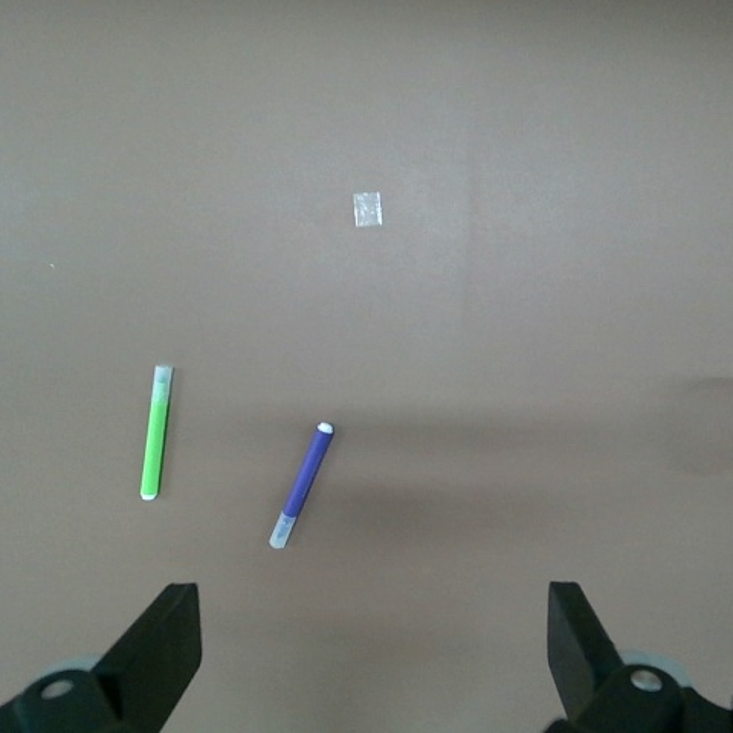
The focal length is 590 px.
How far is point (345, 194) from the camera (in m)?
0.537
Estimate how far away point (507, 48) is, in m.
0.516
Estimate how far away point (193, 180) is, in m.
0.540
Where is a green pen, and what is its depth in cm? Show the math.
Position in the image: (165, 373)
Opposite edges: (148, 500), (164, 365)
Span in the image = sqrt((164 - 148)^2 + (500 - 365)^2) = 136 px
Physical span ≈ 13.4 cm
Depth = focal length * physical span / span in the image = 590 * 13.4 / 136 = 58.1 cm
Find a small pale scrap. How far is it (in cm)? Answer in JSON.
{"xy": [368, 214], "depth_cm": 53.8}
